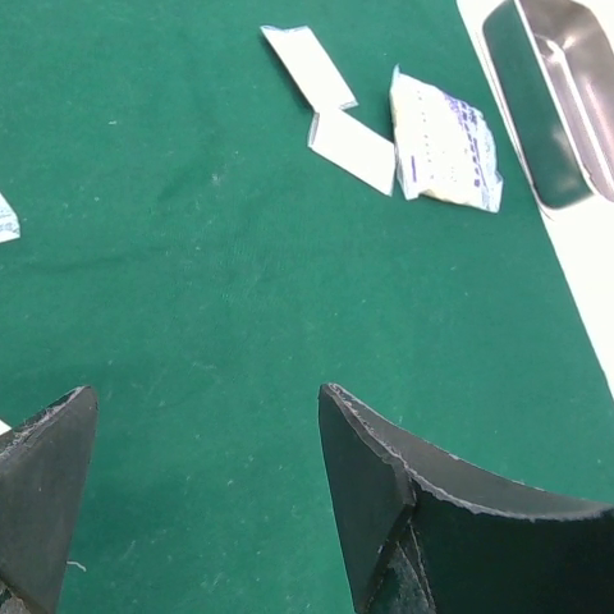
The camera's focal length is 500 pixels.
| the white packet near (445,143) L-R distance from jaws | 16.1 cm right. |
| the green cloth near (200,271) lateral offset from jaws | 1.0 cm left. |
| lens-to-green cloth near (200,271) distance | 26.4 cm. |
